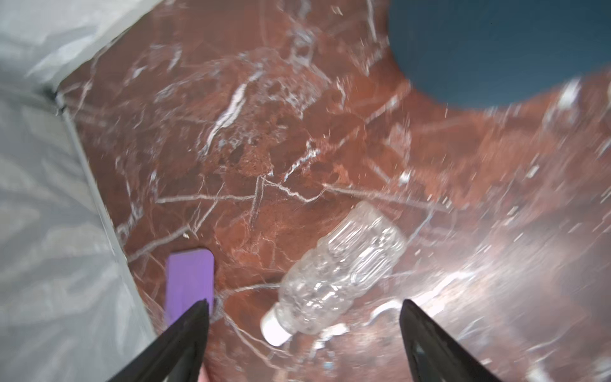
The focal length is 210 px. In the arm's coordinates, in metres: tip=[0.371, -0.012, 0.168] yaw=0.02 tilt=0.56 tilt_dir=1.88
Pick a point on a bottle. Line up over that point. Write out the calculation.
Bottle: at (357, 253)
Spot straight below the gripper: (324, 257)
Error right in the picture ≈ 0.029 m
Error up in the picture ≈ 0.004 m
Picture right, in the arm's axes = (cos(yaw), sin(yaw)) = (cos(0.02), sin(0.02)) = (1.000, 0.020)
Picture up, in the arm's axes = (-sin(yaw), cos(yaw)) = (-0.020, 1.000)
Move = error right * picture right + error up * picture up = 0.029 * (1.000, 0.020) + 0.004 * (-0.020, 1.000) = (0.029, 0.005) m
Goal = tip + move = (0.371, -0.012) + (0.029, 0.005) = (0.400, -0.007) m
Length of the move = sqrt(0.029^2 + 0.005^2) = 0.029 m
Already lined up (within 0.02 m)? 0.029 >= 0.02, so no
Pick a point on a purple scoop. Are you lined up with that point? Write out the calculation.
Purple scoop: at (189, 268)
Spot straight below the gripper: (324, 257)
Error right in the picture ≈ -0.171 m
Error up in the picture ≈ -0.029 m
Picture right, in the arm's axes = (cos(yaw), sin(yaw)) = (cos(0.02), sin(0.02)) = (1.000, 0.020)
Picture up, in the arm's axes = (-sin(yaw), cos(yaw)) = (-0.020, 1.000)
Move = error right * picture right + error up * picture up = -0.171 * (1.000, 0.020) + (-0.029) * (-0.020, 1.000) = (-0.170, -0.032) m
Goal = tip + move = (0.371, -0.012) + (-0.170, -0.032) = (0.201, -0.044) m
Length of the move = sqrt((-0.170)^2 + (-0.032)^2) = 0.173 m
Lined up (within 0.02 m)? 0.173 >= 0.02, so no
